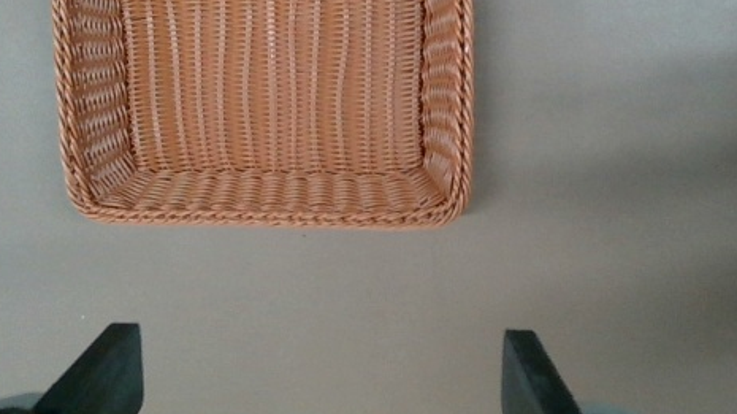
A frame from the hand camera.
How far are the gripper fingertips from the brown basket @ (259, 75)?
16.5in
